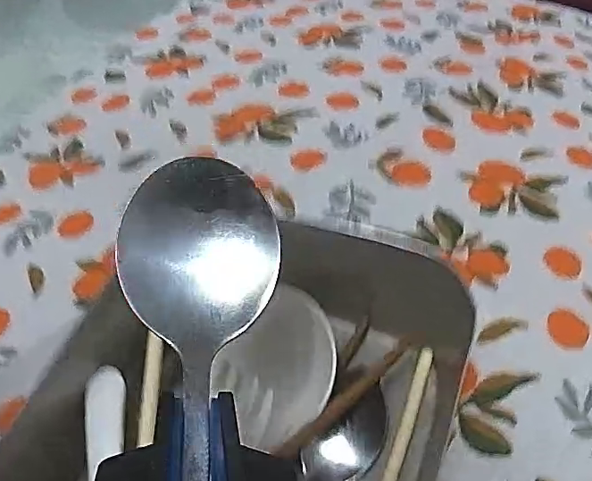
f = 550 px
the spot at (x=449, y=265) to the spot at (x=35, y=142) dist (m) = 0.298
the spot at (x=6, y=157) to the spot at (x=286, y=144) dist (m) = 0.193
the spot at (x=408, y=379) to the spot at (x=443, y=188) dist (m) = 0.122
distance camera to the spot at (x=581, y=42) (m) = 0.430
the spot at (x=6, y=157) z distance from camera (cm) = 34.0
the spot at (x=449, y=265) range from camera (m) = 0.178
